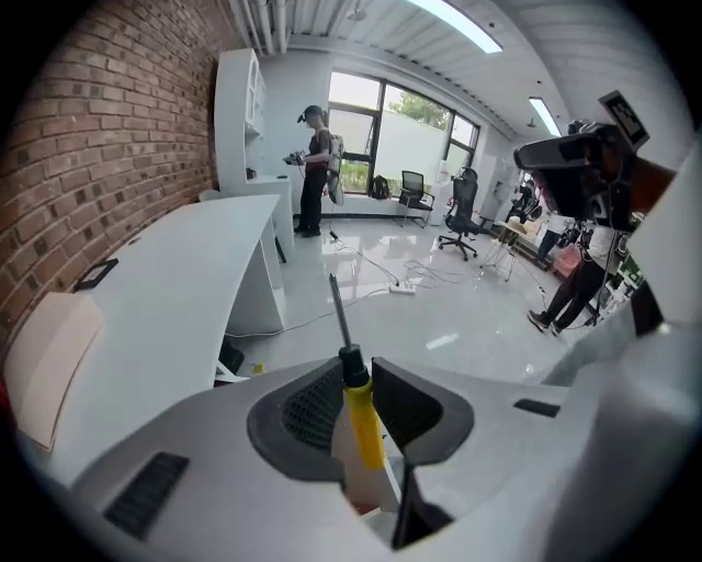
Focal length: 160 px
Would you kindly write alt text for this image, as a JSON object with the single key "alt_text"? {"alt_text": "Fisheye view of a gripper holding a yellow and black screwdriver in a bright room with a brick wall, white desk and office chairs"}
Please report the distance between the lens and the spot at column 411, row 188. 10 feet
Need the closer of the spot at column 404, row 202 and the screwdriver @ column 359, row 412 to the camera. the screwdriver @ column 359, row 412
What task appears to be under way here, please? The gripper seems to be holding up a screwdriver.
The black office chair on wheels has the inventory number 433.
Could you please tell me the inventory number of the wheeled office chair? It is 433.
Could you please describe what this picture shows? A wide-angle view from a gripper shows a yellow-handled screwdriver between its black-padded jaws, with a bright room beyond containing a white desk, a brick wall, office chairs and a few people.
